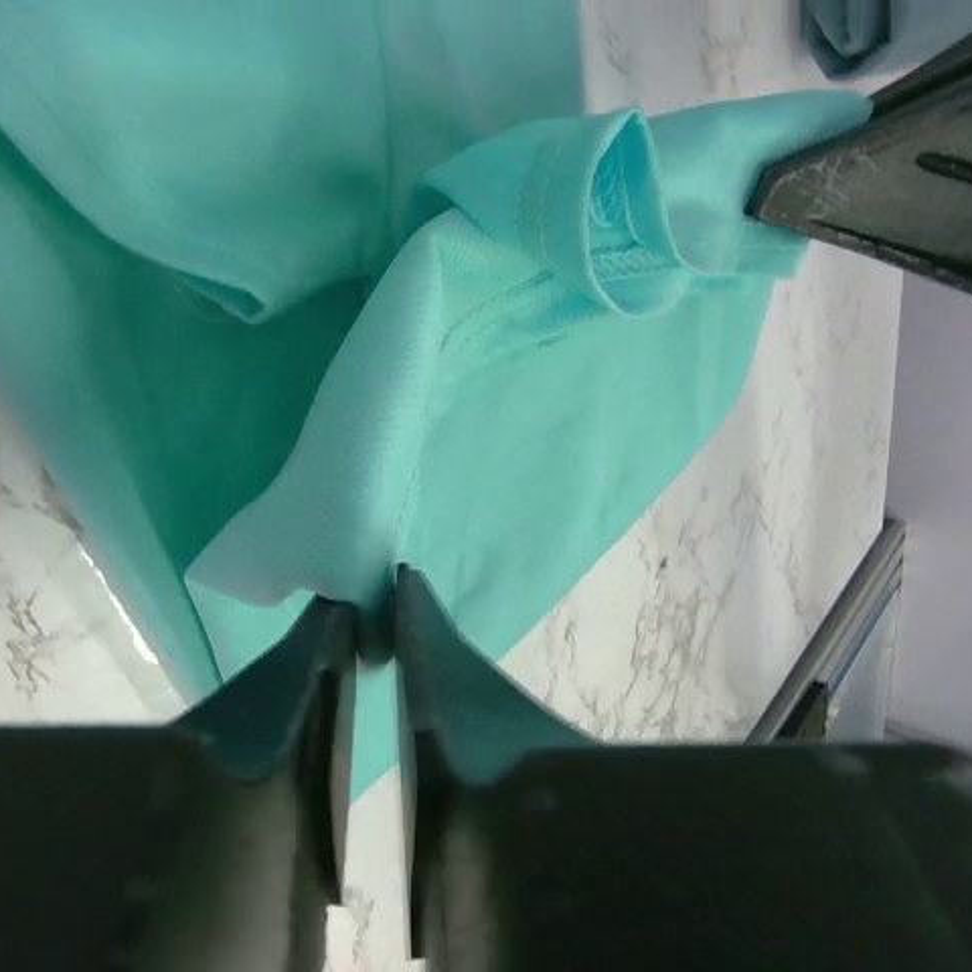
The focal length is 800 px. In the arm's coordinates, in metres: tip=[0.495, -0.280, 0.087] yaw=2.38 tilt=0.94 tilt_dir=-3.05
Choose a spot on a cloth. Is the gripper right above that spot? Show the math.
Cloth: pixel (857, 39)
Going straight down, the gripper lands at: (197, 520)
Gap right in the picture ≈ 0.329 m
Gap up in the picture ≈ 0.169 m
Picture right, in the arm's axes = (cos(yaw), sin(yaw)) = (cos(2.38), sin(2.38)) = (-0.724, 0.690)
Picture up, in the arm's axes = (-sin(yaw), cos(yaw)) = (-0.690, -0.724)
Move = gap right * picture right + gap up * picture up = 0.329 * (-0.724, 0.690) + 0.169 * (-0.690, -0.724) = (-0.355, 0.105) m
New position = tip + move = (0.495, -0.280) + (-0.355, 0.105) = (0.140, -0.175) m
Distance to move = sqrt((-0.355)^2 + 0.105^2) = 0.370 m
Lined up (within 0.02 m)? 0.370 >= 0.02, so no
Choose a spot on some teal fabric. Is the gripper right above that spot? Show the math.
Teal fabric: pixel (320, 298)
Going straight down, the gripper lands at: (197, 520)
Gap right in the picture ≈ 0.037 m
Gap up in the picture ≈ 0.054 m
Picture right, in the arm's axes = (cos(yaw), sin(yaw)) = (cos(2.38), sin(2.38)) = (-0.724, 0.690)
Picture up, in the arm's axes = (-sin(yaw), cos(yaw)) = (-0.690, -0.724)
Move = gap right * picture right + gap up * picture up = 0.037 * (-0.724, 0.690) + 0.054 * (-0.690, -0.724) = (-0.064, -0.014) m
New position = tip + move = (0.495, -0.280) + (-0.064, -0.014) = (0.431, -0.294) m
Distance to move = sqrt((-0.064)^2 + (-0.014)^2) = 0.066 m
Lined up (within 0.02 m)? 0.066 >= 0.02, so no
